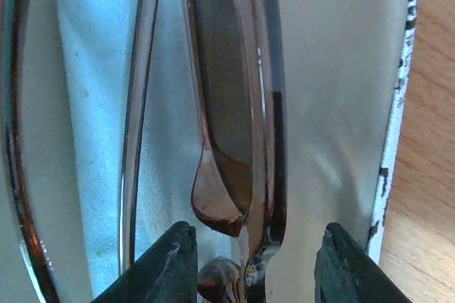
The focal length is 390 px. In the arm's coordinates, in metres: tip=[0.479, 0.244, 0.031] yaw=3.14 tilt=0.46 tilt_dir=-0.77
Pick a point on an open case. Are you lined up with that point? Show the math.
Open case: pixel (344, 16)
Spot straight below the gripper: (278, 211)
Gap right in the image ~ 0.017 m
Gap up in the image ~ 0.053 m
Image right, in the arm's axes = (cos(yaw), sin(yaw)) = (cos(3.14), sin(3.14)) = (-1.000, 0.002)
Image up, in the arm's axes = (-sin(yaw), cos(yaw)) = (-0.002, -1.000)
Move = gap right * image right + gap up * image up = 0.017 * (-1.000, 0.002) + 0.053 * (-0.002, -1.000) = (-0.017, -0.053) m
New position = tip + move = (0.479, 0.244) + (-0.017, -0.053) = (0.462, 0.191) m
Distance to move = sqrt((-0.017)**2 + (-0.053)**2) = 0.056 m
Lined up (within 0.02 m)? 0.056 >= 0.02, so no
